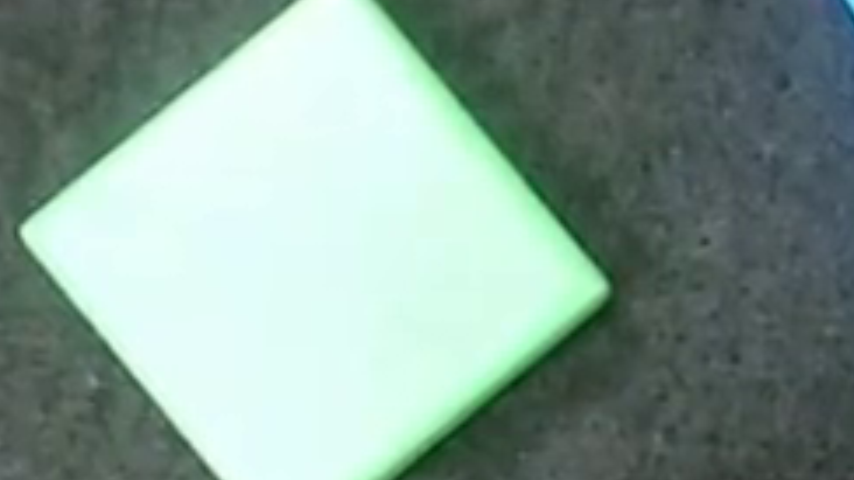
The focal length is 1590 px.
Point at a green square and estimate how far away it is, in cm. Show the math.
Position in the image: (313, 257)
Opposite edges: (179, 98), (452, 427)
Apparent span = sqrt((452 - 179)^2 + (427 - 98)^2) = 428 px
Real span ≈ 3.5 cm
Distance = focal length * real span / apparent span = 1590 * 3.5 / 428 = 13.0 cm
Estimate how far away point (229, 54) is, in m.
0.142
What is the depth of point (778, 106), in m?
0.142
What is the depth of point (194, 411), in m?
0.131
